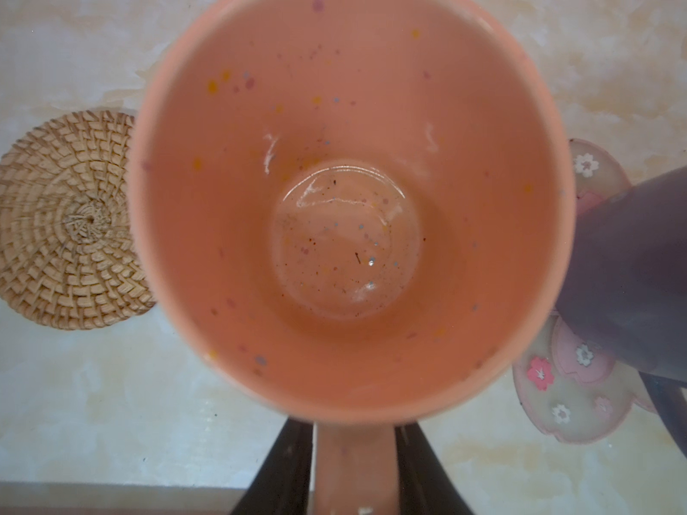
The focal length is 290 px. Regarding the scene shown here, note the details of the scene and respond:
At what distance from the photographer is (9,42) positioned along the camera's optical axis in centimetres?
16.5

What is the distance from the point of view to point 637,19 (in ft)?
0.610

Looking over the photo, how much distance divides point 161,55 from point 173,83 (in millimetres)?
153

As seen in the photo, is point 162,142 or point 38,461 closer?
point 162,142

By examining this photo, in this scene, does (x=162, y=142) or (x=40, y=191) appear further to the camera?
(x=40, y=191)

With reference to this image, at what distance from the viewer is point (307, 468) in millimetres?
75

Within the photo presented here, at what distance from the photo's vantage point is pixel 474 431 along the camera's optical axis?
0.505 feet

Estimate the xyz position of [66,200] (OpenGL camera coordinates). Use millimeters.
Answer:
(-146, 28, -153)

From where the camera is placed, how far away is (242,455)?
0.485ft

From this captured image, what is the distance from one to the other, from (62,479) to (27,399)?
0.133ft

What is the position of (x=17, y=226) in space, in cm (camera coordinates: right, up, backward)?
(-16.8, 1.5, -15.0)

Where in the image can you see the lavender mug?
[664, 268]

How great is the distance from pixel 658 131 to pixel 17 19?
0.393 m

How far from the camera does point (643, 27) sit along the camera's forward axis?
0.609ft

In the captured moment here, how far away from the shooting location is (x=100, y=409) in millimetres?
148

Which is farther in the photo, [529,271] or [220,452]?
[220,452]

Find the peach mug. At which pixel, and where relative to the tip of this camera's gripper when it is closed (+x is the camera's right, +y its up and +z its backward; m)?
[348, 223], offset (0.001, 0.063, -0.036)

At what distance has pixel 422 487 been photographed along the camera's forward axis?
63mm

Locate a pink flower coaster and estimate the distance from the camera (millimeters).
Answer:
[557, 402], 157 millimeters

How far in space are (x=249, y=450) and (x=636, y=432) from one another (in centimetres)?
20.5
